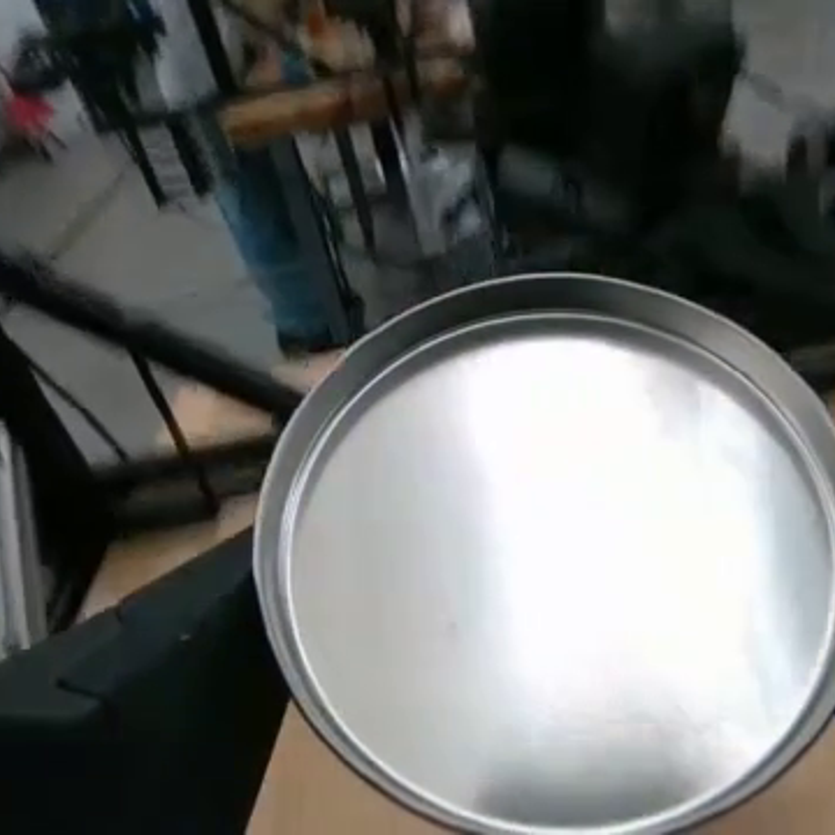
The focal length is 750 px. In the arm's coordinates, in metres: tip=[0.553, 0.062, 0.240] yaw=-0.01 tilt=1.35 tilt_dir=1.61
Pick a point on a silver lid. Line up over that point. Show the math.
Silver lid: pixel (569, 536)
Where the gripper would land: (567, 540)
Gap right in the picture ≈ 0.001 m
Gap up in the picture ≈ -0.015 m
Picture right, in the arm's axes = (cos(yaw), sin(yaw)) = (cos(-0.01), sin(-0.01)) = (1.000, -0.010)
Picture up, in the arm's axes = (-sin(yaw), cos(yaw)) = (0.010, 1.000)
Move = gap right × picture right + gap up × picture up = 0.001 × (1.000, -0.010) + (-0.015) × (0.010, 1.000) = (0.001, -0.015) m
Target = tip + move = (0.553, 0.062) + (0.001, -0.015) = (0.554, 0.047) m
Length of the move = √(0.001² + (-0.015)²) = 0.015 m
Lined up to begin with (within 0.02 m)? 0.015 < 0.02, so yes
